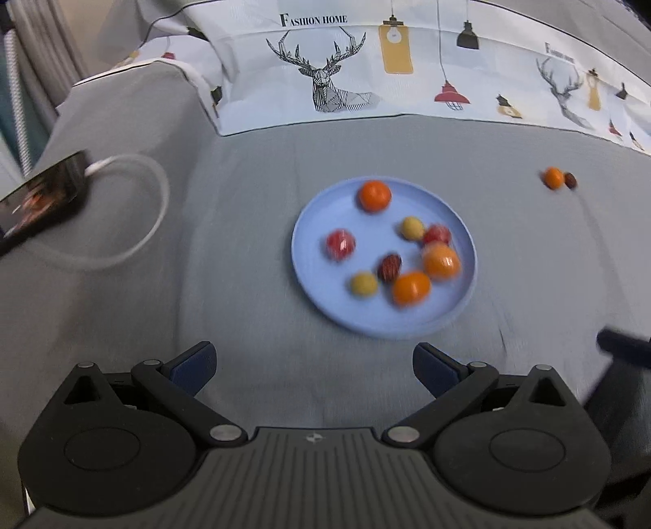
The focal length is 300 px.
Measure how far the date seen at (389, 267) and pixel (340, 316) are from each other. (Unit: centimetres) 7.3cm
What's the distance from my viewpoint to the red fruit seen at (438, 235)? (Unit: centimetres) 30.5cm
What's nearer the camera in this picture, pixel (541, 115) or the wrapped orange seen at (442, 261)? the wrapped orange seen at (442, 261)
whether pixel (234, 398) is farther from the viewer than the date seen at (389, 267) no
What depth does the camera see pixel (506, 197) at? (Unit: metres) 0.358m
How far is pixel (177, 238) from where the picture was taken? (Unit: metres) 0.298m
